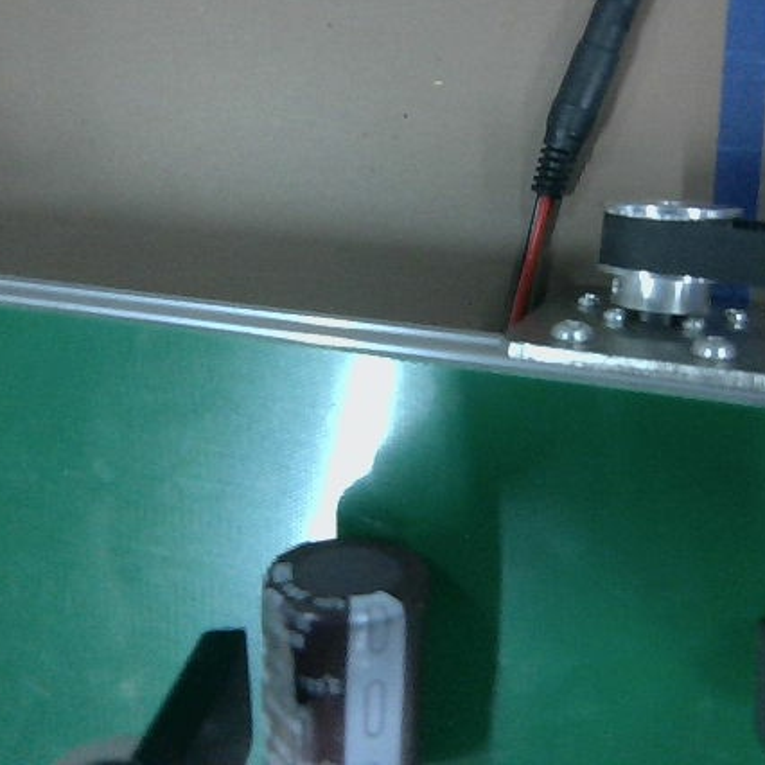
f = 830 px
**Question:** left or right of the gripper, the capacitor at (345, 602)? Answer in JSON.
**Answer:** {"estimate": "left"}

